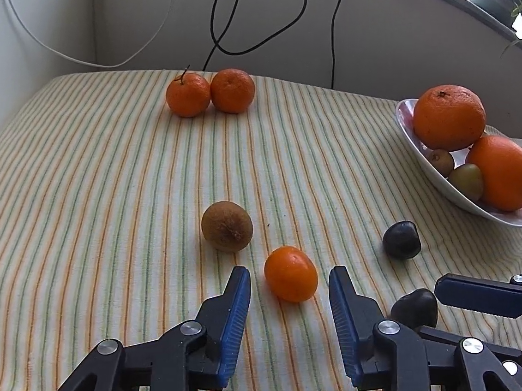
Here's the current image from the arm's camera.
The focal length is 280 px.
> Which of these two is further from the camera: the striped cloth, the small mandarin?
The striped cloth.
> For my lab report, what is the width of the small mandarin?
2.3 centimetres.
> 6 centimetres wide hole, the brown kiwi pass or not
Yes.
